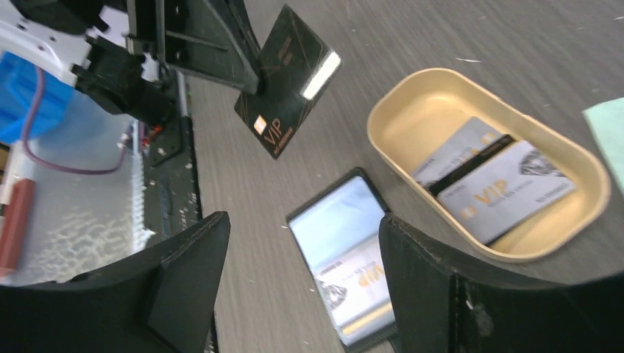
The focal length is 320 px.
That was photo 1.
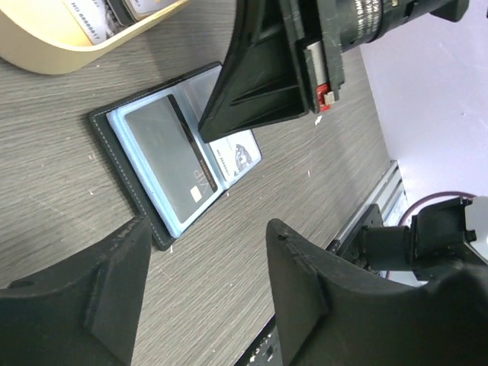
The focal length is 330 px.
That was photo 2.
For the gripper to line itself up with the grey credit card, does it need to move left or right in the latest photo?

left

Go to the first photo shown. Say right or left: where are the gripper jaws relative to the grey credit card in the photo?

left

